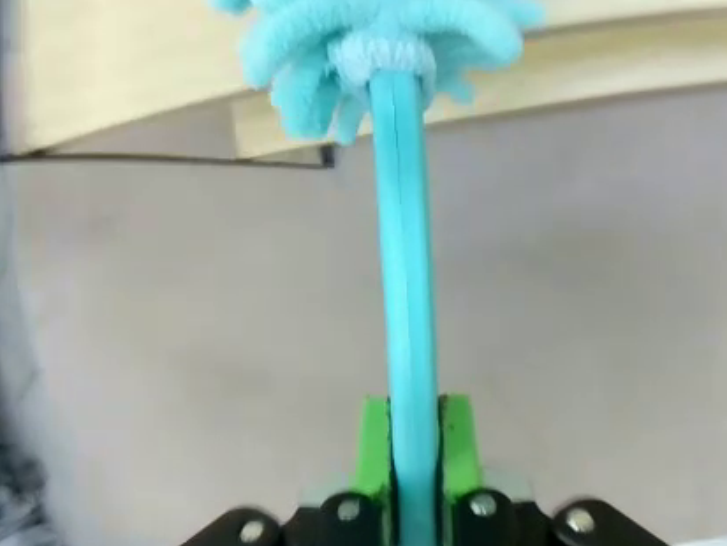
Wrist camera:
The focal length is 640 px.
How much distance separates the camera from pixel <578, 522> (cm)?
9.9 cm

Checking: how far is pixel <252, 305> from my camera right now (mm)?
611 mm

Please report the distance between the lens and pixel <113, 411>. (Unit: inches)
27.9 in

